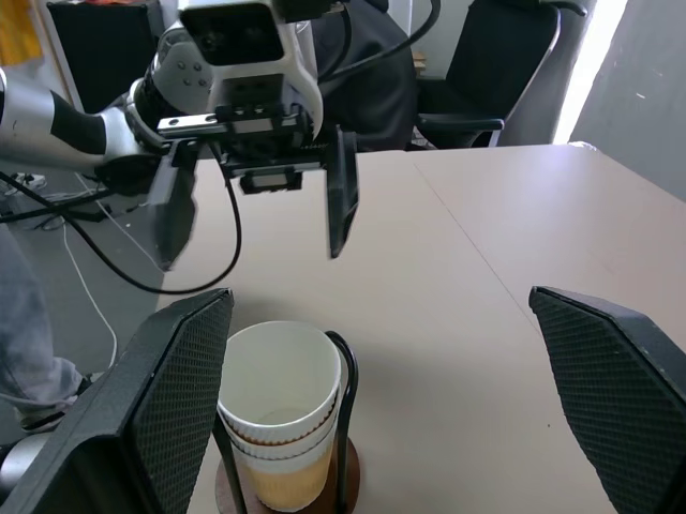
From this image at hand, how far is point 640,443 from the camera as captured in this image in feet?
0.222

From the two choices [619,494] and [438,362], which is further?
[438,362]

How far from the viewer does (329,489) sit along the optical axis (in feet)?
0.933

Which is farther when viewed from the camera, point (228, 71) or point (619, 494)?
point (228, 71)

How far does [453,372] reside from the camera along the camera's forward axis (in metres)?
0.381

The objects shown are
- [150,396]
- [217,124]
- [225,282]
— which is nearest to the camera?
[150,396]

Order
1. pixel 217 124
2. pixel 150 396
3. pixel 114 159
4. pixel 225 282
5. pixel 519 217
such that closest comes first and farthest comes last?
pixel 150 396 → pixel 217 124 → pixel 114 159 → pixel 225 282 → pixel 519 217

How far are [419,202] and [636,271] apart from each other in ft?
0.938

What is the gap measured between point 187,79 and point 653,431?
33.8 centimetres

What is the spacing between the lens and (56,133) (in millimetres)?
324

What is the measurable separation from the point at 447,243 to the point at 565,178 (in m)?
0.311

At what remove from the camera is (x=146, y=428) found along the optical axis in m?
0.061

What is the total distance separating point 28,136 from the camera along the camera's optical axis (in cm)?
31.1

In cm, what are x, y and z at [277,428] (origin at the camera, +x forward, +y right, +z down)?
(19.9, -2.9, 8.1)

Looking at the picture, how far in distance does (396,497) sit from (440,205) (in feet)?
1.404

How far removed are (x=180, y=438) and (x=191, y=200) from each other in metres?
0.177

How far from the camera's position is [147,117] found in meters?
0.344

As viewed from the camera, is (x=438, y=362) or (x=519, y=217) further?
(x=519, y=217)

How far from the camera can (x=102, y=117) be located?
359mm

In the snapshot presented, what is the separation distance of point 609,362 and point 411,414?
11.49 inches

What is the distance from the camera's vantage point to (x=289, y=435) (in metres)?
0.204

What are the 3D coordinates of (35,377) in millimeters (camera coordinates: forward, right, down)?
(972, -705, 278)

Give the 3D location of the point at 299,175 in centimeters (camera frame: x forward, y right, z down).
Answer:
(24.4, -2.3, -4.8)
